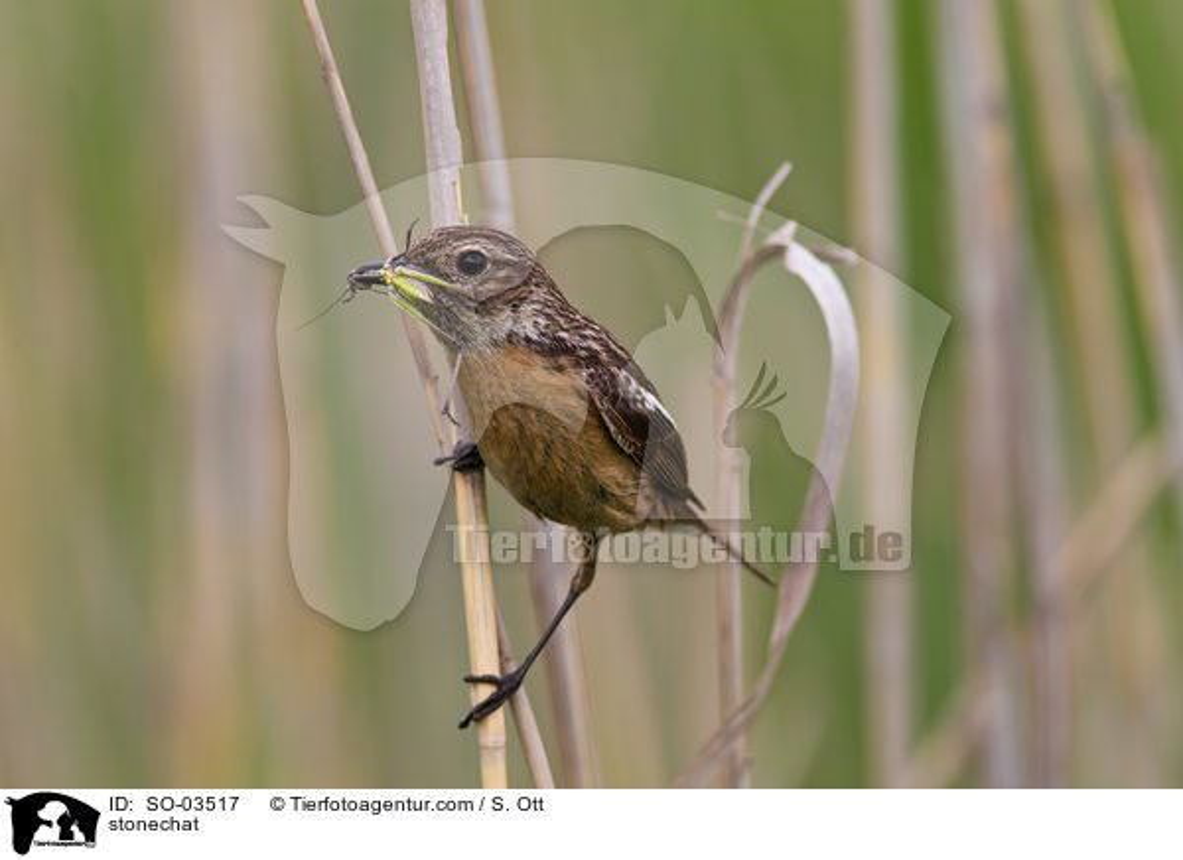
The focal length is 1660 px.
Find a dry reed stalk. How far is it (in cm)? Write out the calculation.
Location: (730, 511)
Endpoints: (724, 784), (777, 168)
Apparent size = √((777 − 724)² + (784 − 168)²) = 618 px
Actual size ≈ 14.8 cm
Depth = focal length × actual size / apparent size = 1660 × 14.8 / 618 = 39.8 cm
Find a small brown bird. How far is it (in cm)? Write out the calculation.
Location: (543, 399)
Endpoints: (444, 229), (767, 580)
Apparent size = √((767 − 444)² + (580 − 229)²) = 477 px
Actual size ≈ 10.1 cm
Depth = focal length × actual size / apparent size = 1660 × 10.1 / 477 = 35.1 cm
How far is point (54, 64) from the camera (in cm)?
46.9
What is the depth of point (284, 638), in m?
0.471
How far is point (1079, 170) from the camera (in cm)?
53.3
